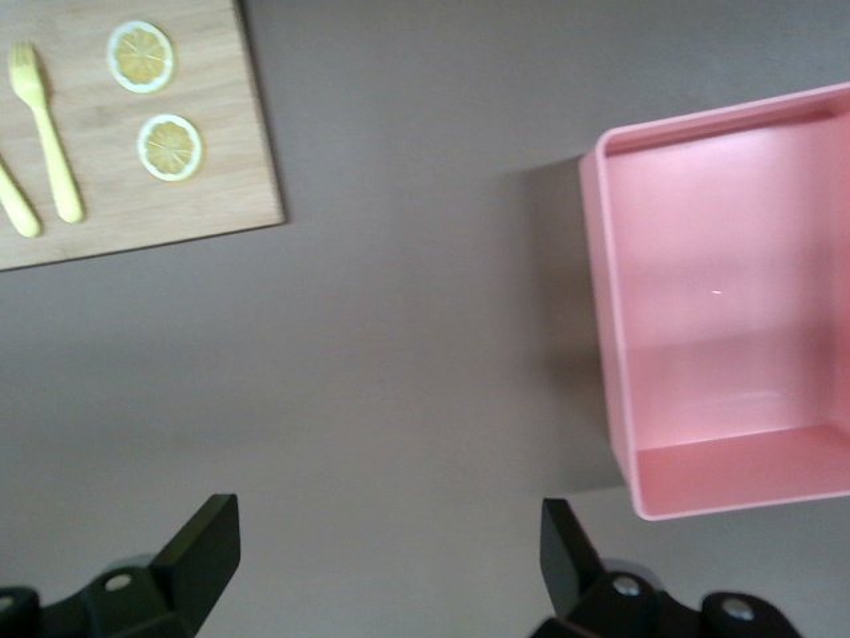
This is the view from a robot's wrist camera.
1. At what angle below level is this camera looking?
approximately 77 degrees
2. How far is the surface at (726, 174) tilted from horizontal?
approximately 0 degrees
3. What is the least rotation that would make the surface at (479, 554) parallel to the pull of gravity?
approximately 90 degrees
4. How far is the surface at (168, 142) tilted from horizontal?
approximately 0 degrees
